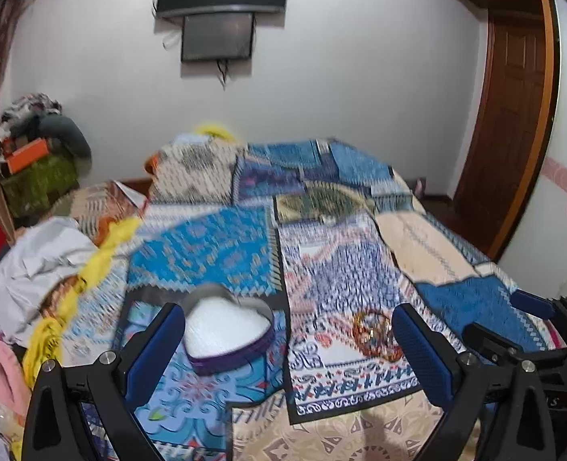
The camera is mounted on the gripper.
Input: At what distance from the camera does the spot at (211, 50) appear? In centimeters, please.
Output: 104.4 centimeters.
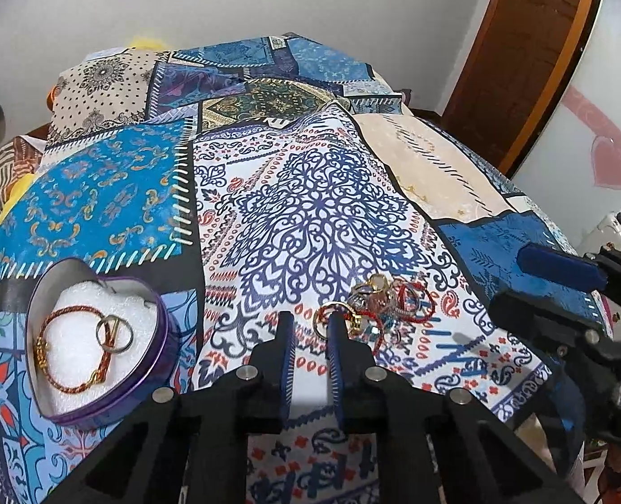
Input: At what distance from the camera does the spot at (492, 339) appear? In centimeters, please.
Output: 12.0 centimeters.
